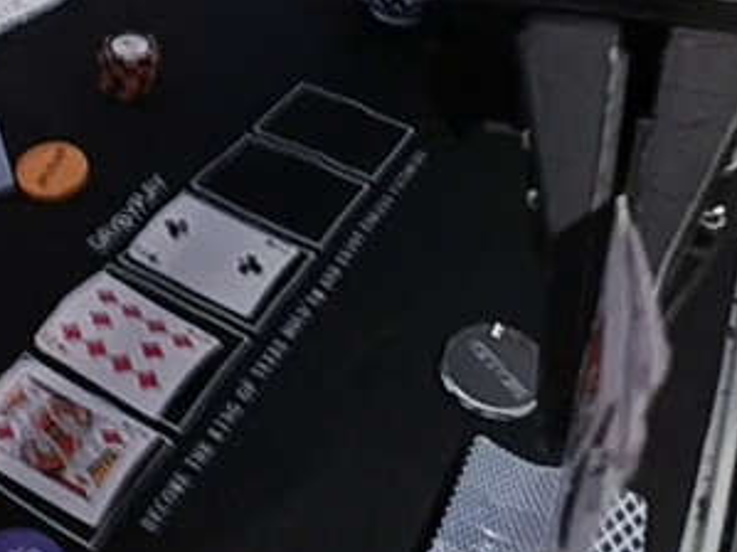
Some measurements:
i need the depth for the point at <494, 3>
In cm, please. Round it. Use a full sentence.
The distance between the lens and the point at <494, 3> is 16 cm.

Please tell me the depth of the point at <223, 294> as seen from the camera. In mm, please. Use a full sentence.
The distance between the lens and the point at <223, 294> is 472 mm.

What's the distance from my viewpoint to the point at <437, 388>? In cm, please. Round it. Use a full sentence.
The distance from the camera to the point at <437, 388> is 45 cm.

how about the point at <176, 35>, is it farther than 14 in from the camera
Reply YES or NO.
YES

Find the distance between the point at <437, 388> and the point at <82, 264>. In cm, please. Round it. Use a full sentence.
In the real scene, the point at <437, 388> and the point at <82, 264> are separated by 22 cm, point to point.

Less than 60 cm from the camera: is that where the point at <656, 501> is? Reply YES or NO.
YES

